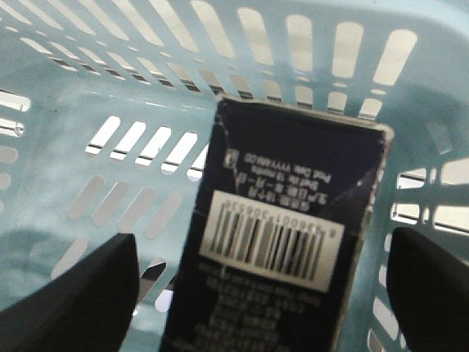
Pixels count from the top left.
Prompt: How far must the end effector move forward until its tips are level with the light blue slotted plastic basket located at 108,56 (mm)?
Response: 116 millimeters.

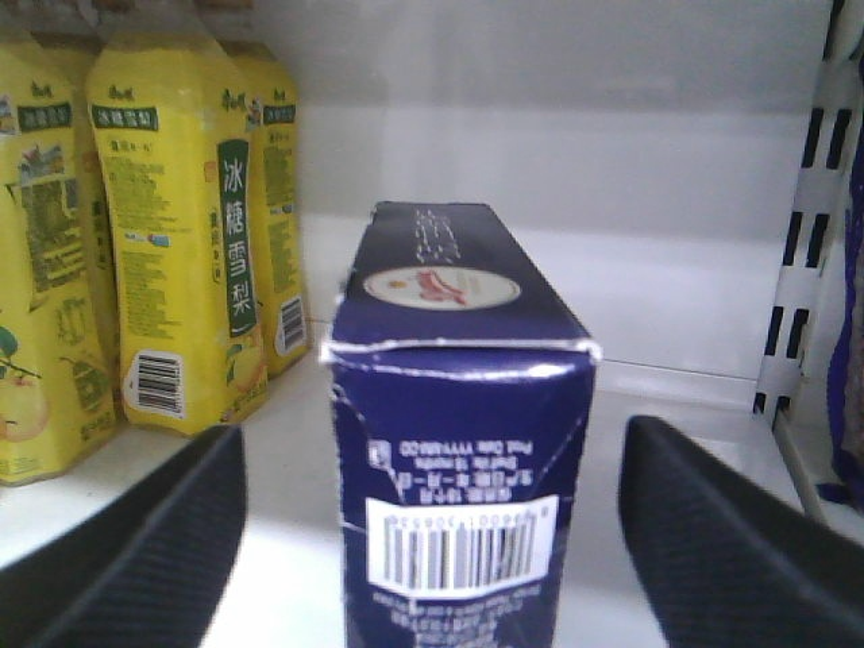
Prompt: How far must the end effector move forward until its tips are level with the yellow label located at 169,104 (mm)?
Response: 182 millimeters.

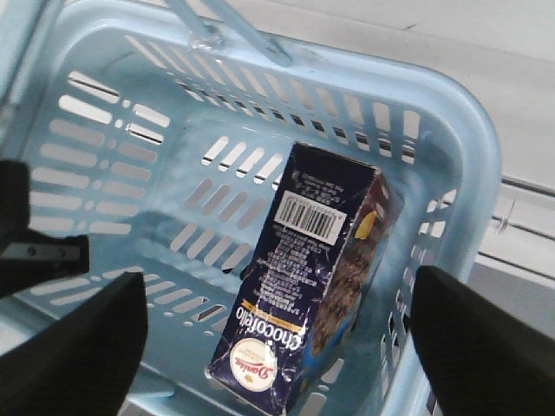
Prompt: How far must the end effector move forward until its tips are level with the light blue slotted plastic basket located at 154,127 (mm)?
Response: 265 millimeters.

